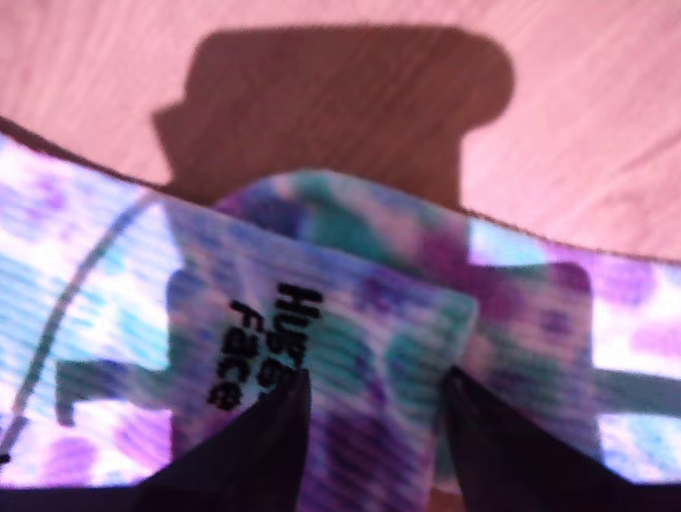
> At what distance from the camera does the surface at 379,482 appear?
5.1 in
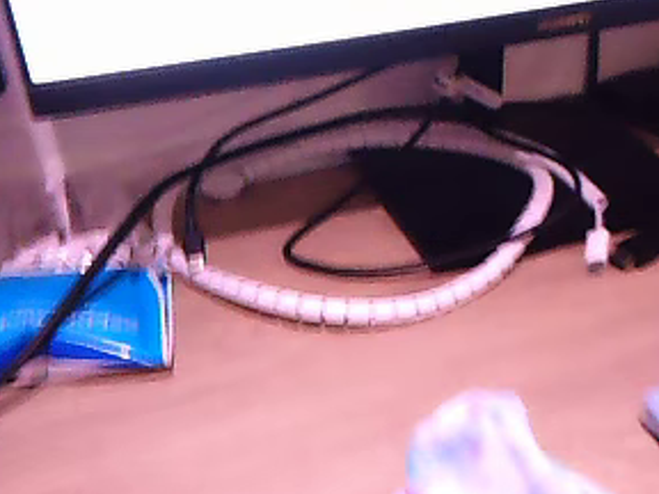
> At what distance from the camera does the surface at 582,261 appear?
22.1 in
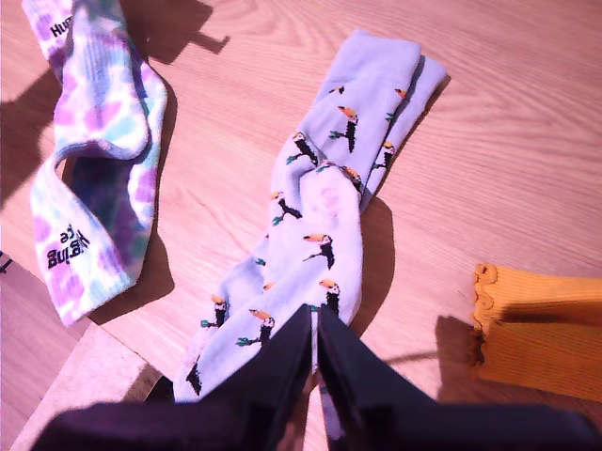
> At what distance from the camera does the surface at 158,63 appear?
14.7 in
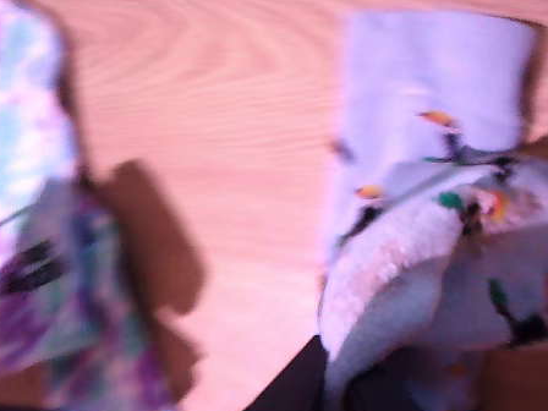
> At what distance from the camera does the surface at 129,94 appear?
12.1 in
